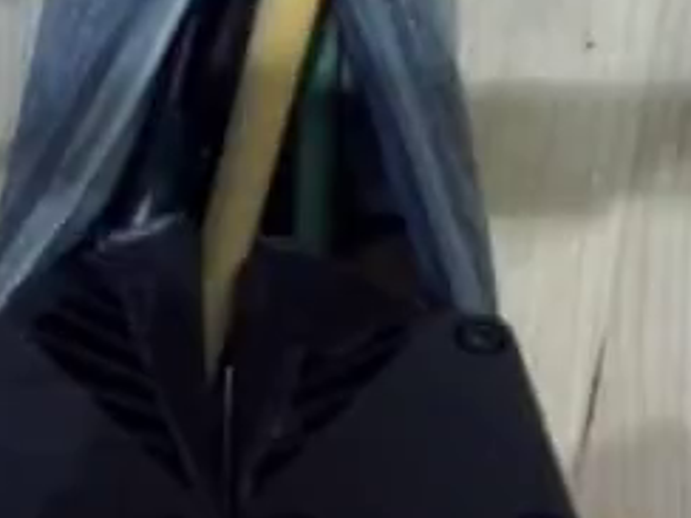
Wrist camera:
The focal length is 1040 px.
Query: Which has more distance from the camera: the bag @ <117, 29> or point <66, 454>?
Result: The bag @ <117, 29>.
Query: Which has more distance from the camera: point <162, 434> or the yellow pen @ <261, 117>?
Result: The yellow pen @ <261, 117>.
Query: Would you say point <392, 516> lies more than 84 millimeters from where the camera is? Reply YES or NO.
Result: YES.
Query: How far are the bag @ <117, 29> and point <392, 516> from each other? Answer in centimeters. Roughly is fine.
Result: Around 11 centimeters.
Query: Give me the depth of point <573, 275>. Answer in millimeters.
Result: Around 282 millimeters.
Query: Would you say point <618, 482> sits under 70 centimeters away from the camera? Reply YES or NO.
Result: YES.
